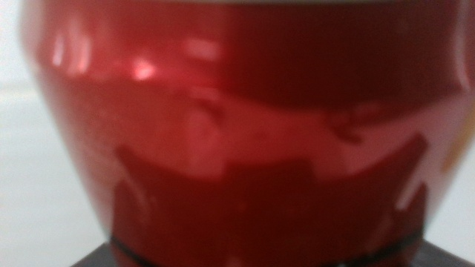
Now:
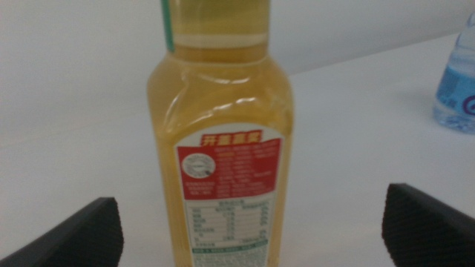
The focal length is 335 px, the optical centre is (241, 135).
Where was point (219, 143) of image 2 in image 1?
moved
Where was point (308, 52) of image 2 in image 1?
out of view
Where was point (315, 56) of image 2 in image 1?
out of view
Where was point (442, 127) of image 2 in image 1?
out of view
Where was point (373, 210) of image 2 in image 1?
out of view
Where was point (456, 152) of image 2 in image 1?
out of view
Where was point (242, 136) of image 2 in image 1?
moved
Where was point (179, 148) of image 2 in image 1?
moved
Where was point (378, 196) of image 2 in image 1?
out of view
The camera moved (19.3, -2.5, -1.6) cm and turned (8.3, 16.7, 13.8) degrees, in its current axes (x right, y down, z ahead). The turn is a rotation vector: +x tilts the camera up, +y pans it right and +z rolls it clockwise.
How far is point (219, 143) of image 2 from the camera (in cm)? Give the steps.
Match in image 1: it moved, so can't triangulate
Depth by eye ≈ 12.7 cm
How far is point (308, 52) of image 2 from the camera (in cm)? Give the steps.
Match in image 1: out of view, so can't triangulate
Depth by eye ≈ 50.0 cm
